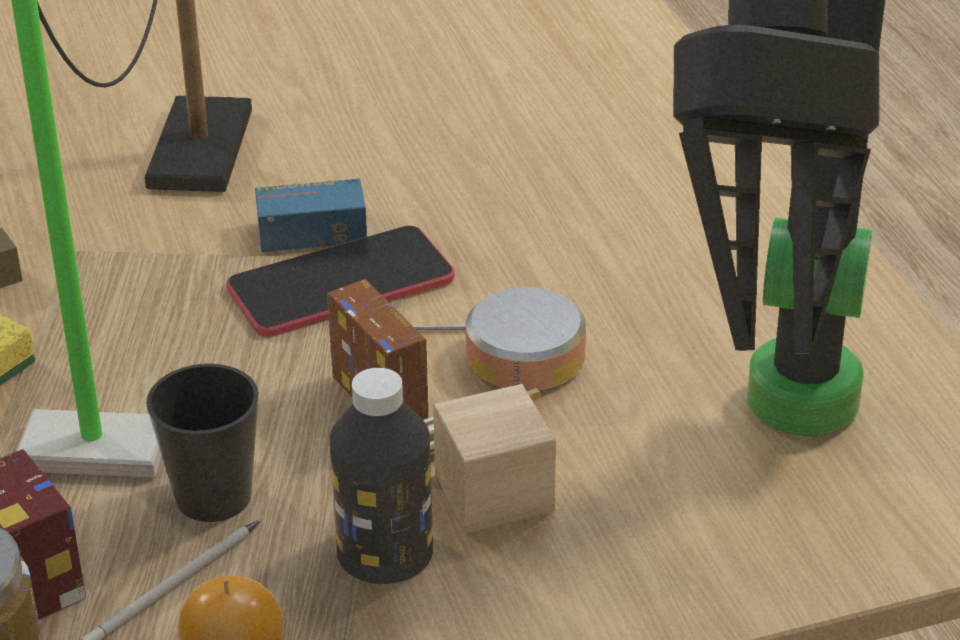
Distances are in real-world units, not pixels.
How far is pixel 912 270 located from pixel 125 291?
4.592ft

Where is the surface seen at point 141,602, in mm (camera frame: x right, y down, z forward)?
(-208, 174, 1277)

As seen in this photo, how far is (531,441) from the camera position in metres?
1.314

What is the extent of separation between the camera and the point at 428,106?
176.4cm

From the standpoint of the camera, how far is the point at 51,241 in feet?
4.244

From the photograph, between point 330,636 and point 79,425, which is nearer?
point 330,636

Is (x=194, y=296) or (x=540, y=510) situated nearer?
(x=540, y=510)

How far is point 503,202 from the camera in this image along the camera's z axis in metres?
1.645

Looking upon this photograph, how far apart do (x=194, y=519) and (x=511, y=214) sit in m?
0.412

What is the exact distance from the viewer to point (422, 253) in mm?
1573

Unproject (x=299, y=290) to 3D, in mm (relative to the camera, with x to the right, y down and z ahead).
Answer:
(-133, -22, 1536)

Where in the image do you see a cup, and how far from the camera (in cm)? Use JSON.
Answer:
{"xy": [206, 456], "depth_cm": 130.2}

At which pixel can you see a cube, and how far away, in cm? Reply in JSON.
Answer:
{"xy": [494, 458], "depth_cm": 130.6}

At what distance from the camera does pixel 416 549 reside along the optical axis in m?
1.292

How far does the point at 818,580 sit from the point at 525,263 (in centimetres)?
38.9

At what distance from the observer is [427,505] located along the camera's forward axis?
128.4 centimetres

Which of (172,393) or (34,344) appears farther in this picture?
(34,344)

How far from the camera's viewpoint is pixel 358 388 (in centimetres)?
123.7

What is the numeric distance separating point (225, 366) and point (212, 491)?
0.081 m
